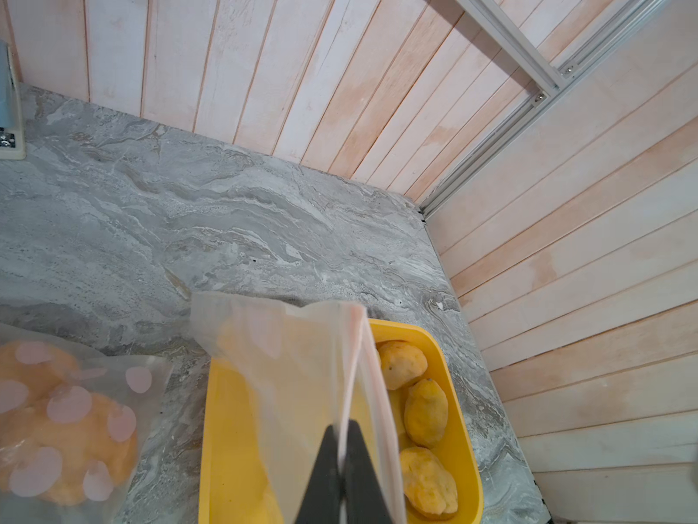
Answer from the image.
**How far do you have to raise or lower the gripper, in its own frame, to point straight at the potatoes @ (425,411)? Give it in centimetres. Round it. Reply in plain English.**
The gripper should go 26 cm down.

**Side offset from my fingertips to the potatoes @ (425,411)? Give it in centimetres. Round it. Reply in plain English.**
Maybe 11 cm right.

